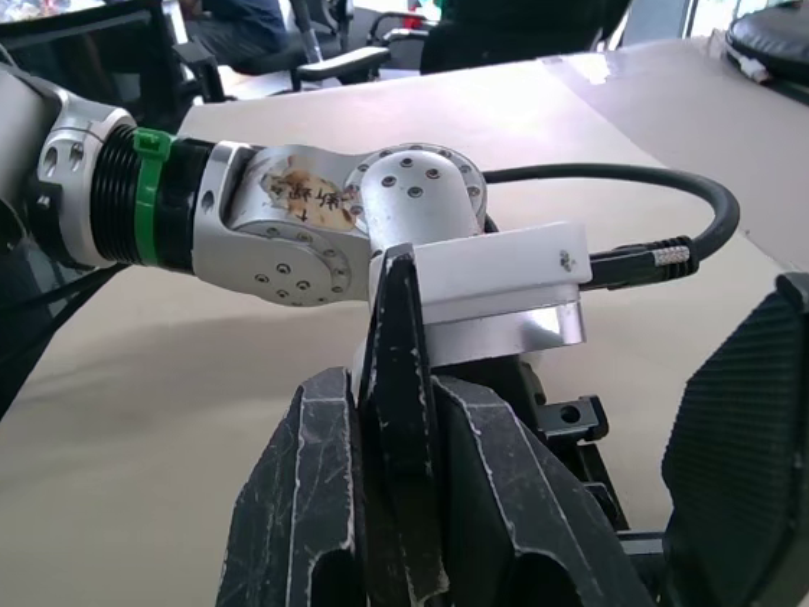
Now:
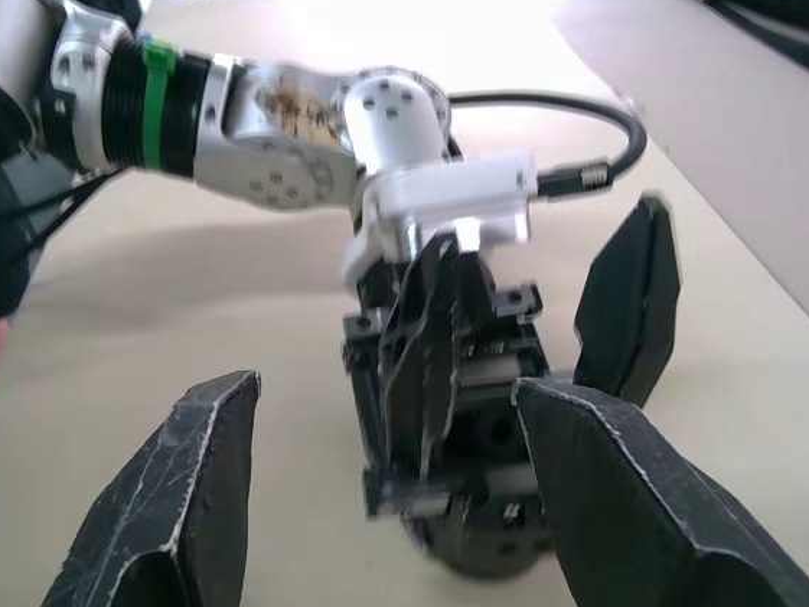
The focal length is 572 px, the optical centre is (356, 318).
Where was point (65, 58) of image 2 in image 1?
[53, 149]
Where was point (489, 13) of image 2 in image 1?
[527, 102]
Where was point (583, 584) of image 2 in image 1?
on the gripper
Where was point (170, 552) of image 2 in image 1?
on the gripper
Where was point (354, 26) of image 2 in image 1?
[387, 119]
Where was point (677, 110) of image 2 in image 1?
[747, 189]
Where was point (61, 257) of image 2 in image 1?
[55, 358]
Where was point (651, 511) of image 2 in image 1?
on the gripper
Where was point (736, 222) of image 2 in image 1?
out of view
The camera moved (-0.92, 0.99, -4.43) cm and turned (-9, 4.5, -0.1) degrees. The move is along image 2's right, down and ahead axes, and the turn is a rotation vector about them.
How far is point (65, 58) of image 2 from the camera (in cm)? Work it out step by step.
Same point in image 1: (53, 149)
Lens distortion: small
With the camera's turn undone = (53, 149) rotated by (9, -4.5, 0.1) degrees = (-29, 34)
Disparity in x = -29 - 65 = -94 px
Pixels from centre = -29 - 356 = -385 px
Depth = (focal length · move right - pixels from centre · move ahead) / disparity = (572 · (-0.92) - (-385) · (-4.43)) / (-94) = (-526.24 - 1705.55) / (-94) = -2231.79 / (-94) = 23.7 cm
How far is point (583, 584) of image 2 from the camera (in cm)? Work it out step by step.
Same point in image 1: it moves with the camera, so can't triangulate
Depth by eye ≈ 7.7 cm
